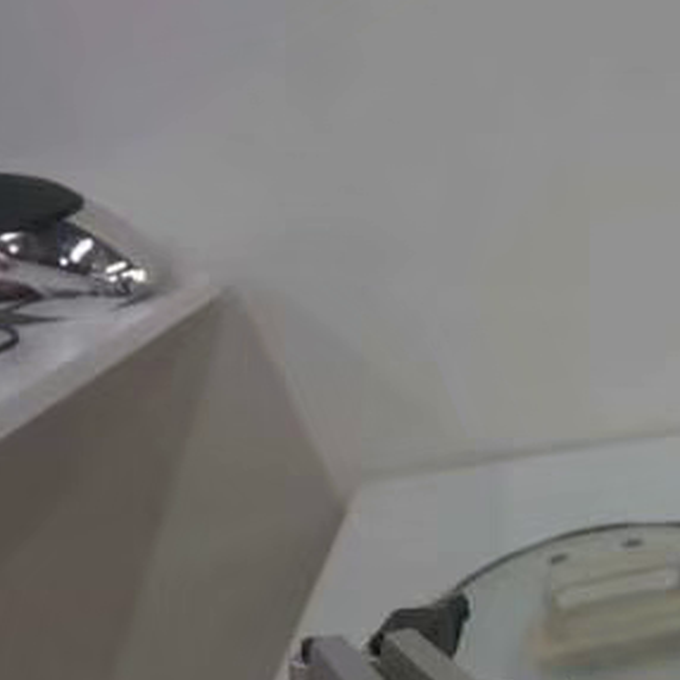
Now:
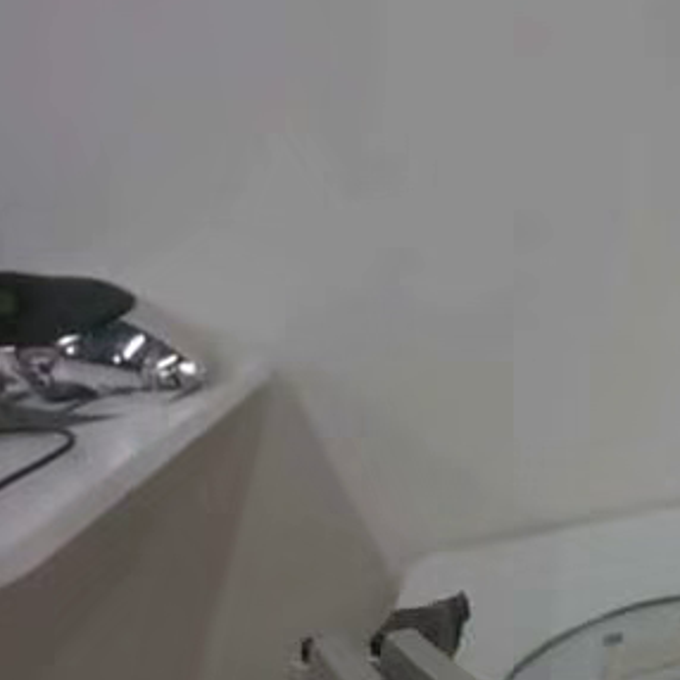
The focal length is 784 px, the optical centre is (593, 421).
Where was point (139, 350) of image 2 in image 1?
[86, 254]
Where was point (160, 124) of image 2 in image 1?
[111, 18]
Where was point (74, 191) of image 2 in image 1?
[18, 83]
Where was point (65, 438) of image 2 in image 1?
[8, 336]
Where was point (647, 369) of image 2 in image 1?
[603, 304]
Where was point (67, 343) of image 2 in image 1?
[9, 240]
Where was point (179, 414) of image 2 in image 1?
[127, 320]
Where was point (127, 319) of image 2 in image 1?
[73, 221]
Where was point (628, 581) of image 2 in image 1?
[574, 508]
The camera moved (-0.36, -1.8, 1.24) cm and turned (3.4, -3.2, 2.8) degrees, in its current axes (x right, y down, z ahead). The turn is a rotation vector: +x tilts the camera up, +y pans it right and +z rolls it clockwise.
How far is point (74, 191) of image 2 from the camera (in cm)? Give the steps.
In image 1: (18, 83)
Lens distortion: too large to triangulate
Estimated depth ≈ 60.3 cm
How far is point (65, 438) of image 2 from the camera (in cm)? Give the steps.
In image 1: (8, 336)
Lens distortion: too large to triangulate
Estimated depth ≈ 50.0 cm
